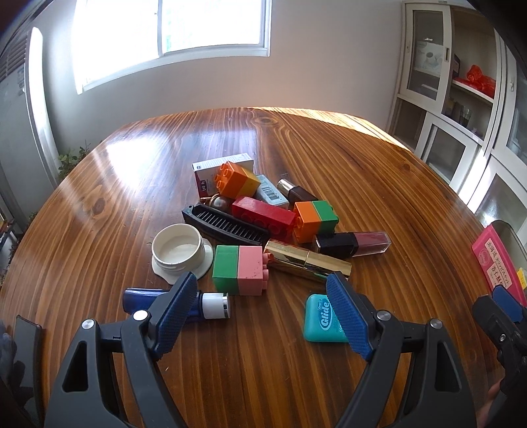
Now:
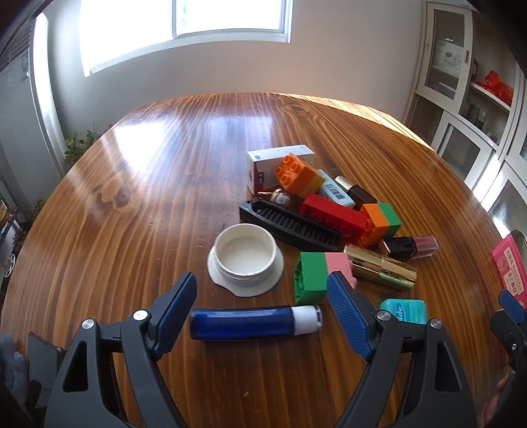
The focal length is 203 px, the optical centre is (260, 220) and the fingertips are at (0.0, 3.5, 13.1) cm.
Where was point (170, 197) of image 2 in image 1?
[134, 206]
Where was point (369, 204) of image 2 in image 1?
[301, 202]
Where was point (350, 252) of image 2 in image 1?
[271, 247]
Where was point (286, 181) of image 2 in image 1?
[220, 186]
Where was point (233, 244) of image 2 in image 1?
[172, 241]
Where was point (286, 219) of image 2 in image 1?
[219, 220]
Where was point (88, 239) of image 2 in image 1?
[69, 242]
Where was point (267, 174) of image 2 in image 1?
[209, 181]
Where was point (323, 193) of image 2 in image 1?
[258, 195]
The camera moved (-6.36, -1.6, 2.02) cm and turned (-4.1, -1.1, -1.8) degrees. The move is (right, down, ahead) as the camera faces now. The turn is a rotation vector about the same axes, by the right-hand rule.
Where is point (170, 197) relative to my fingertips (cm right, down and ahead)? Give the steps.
Same point in image 1: (134, 206)
Lens distortion: too large to triangulate
Estimated depth ≈ 23.0 cm
Right of the camera ≈ -10.9 cm
Down from the camera ≈ -2.8 cm
From the fingertips = (right, down, depth) − fingertips = (-10.9, -2.8, 23.0) − (0.0, 3.5, 13.1) = (-10.9, -6.3, 9.9) cm
Would closing now pinch that exact spot? no
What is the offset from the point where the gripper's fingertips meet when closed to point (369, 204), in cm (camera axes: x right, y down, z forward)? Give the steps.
Same point in image 1: (301, 202)
Lens distortion: too large to triangulate
Estimated depth ≈ 18.7 cm
Right of the camera ≈ 11.2 cm
Down from the camera ≈ -1.6 cm
From the fingertips = (right, down, depth) − fingertips = (11.2, -1.6, 18.7) − (0.0, 3.5, 13.1) = (11.2, -5.1, 5.6) cm
Would closing now pinch that exact spot? no
